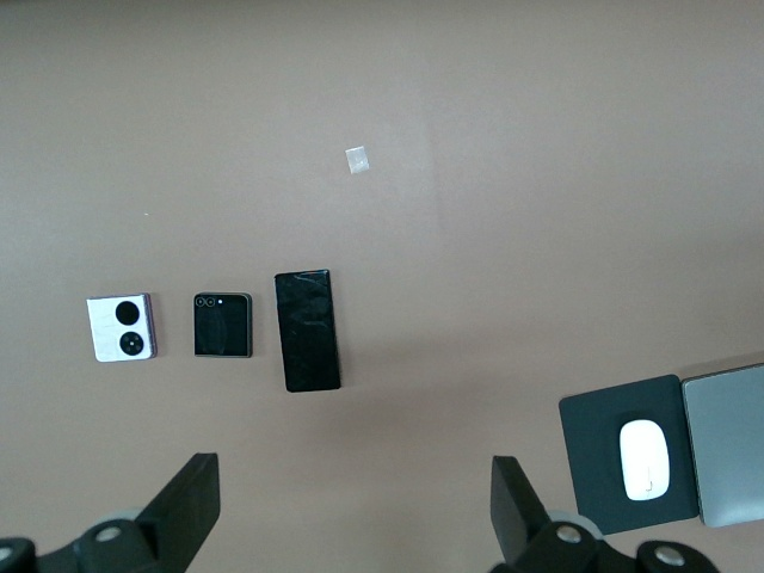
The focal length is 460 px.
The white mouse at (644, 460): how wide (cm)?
Something like 6.2 cm.
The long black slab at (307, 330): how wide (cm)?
Something like 7.0 cm.
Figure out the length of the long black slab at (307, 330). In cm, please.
Estimated 15.6 cm.
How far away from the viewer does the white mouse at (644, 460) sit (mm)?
I'd estimate 610 mm.
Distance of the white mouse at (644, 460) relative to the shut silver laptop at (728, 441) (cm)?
That's roughly 11.6 cm.
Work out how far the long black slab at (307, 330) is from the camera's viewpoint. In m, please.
About 0.598 m.
